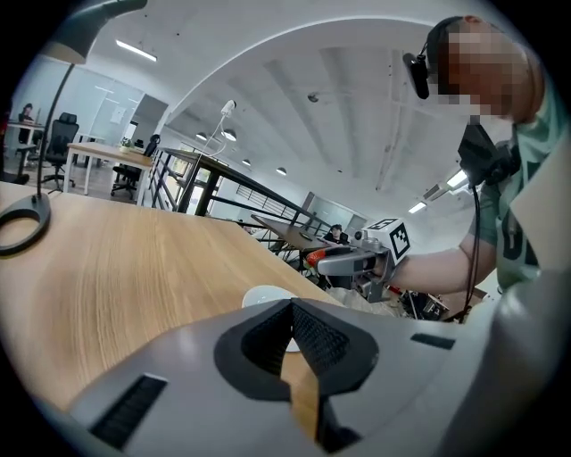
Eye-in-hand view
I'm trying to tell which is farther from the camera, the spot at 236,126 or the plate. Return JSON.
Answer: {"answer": "spot at 236,126"}
